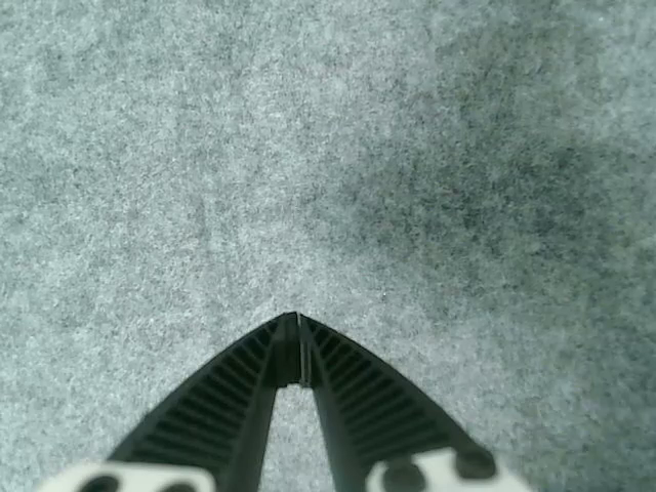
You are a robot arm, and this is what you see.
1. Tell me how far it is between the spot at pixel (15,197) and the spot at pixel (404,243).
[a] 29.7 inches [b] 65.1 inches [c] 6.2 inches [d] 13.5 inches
[c]
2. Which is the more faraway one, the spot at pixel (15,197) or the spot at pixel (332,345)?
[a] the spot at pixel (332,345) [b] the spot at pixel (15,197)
[b]
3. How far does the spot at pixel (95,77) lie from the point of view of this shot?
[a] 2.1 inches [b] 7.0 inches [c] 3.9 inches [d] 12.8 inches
[b]
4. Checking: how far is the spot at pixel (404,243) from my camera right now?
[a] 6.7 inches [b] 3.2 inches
[a]
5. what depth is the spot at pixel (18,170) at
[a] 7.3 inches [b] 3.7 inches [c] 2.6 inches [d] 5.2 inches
[a]
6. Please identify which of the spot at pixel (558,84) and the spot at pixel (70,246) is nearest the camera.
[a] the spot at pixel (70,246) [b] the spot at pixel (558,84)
[b]
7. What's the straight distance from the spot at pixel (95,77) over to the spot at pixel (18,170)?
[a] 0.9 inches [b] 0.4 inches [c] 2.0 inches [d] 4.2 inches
[c]
